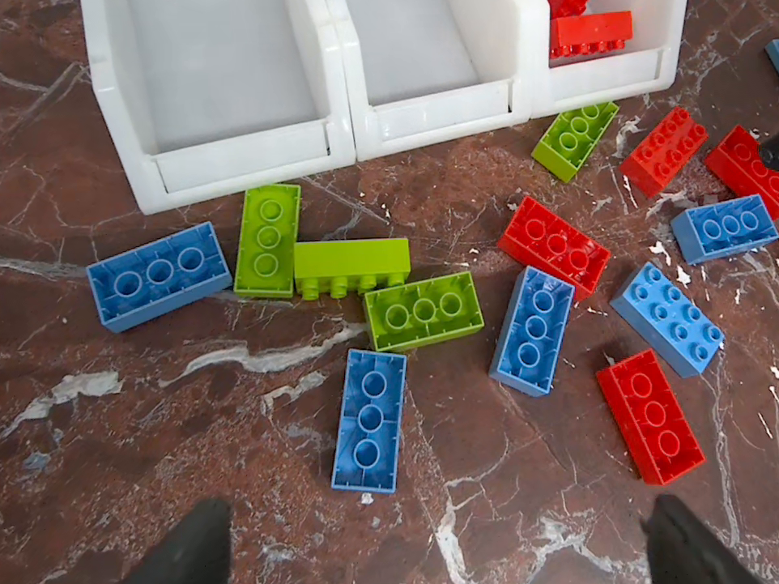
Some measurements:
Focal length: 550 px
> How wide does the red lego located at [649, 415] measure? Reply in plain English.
The red lego located at [649, 415] is approximately 3.8 cm in width.
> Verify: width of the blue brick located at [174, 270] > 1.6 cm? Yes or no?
Yes.
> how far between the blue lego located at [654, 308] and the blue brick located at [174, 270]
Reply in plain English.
The real-world distance between the blue lego located at [654, 308] and the blue brick located at [174, 270] is approximately 28.3 cm.
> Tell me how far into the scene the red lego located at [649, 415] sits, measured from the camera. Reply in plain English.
The camera is separated from the red lego located at [649, 415] by 32.0 cm.
